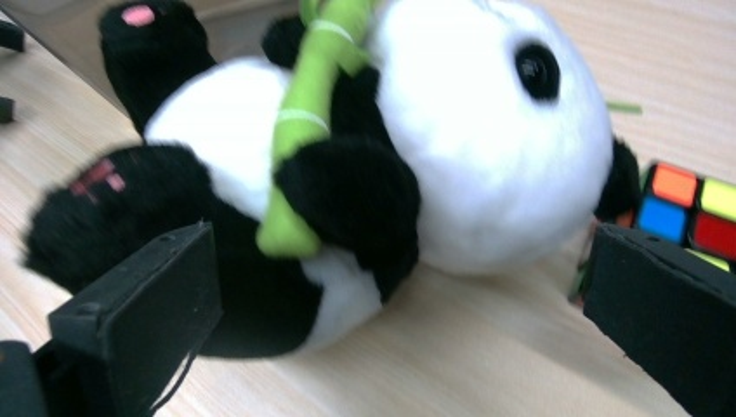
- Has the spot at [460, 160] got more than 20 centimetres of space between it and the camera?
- No
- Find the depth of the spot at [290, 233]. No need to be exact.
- 11 centimetres.
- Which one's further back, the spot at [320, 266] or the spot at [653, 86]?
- The spot at [653, 86].
